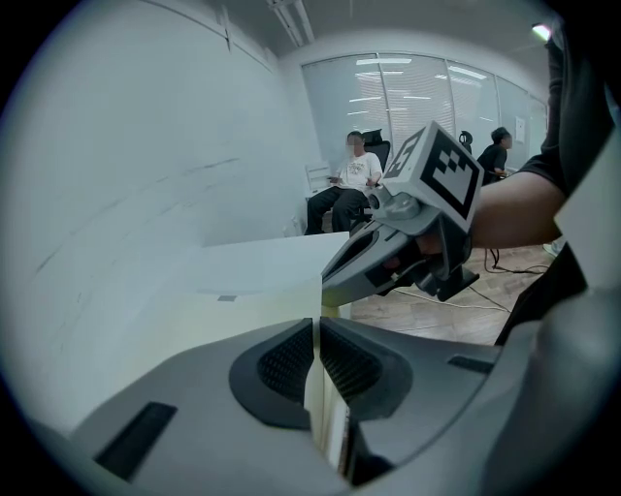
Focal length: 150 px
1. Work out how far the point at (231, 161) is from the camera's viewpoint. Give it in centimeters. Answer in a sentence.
The distance from the camera to the point at (231, 161) is 71.6 cm.
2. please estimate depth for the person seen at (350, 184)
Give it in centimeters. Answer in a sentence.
Seen from the camera, the person seen at (350, 184) lies at a depth of 140.6 cm.
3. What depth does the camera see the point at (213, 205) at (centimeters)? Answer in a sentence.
From the viewpoint of this photo, the point at (213, 205) is 61.6 cm away.
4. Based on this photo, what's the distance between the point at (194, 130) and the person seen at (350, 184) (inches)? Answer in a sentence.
The vector from the point at (194, 130) to the person seen at (350, 184) has a length of 52.6 in.
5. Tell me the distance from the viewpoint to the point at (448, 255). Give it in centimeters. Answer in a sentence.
The z-distance from the camera to the point at (448, 255) is 8.3 cm.
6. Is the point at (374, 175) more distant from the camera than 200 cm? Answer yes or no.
no
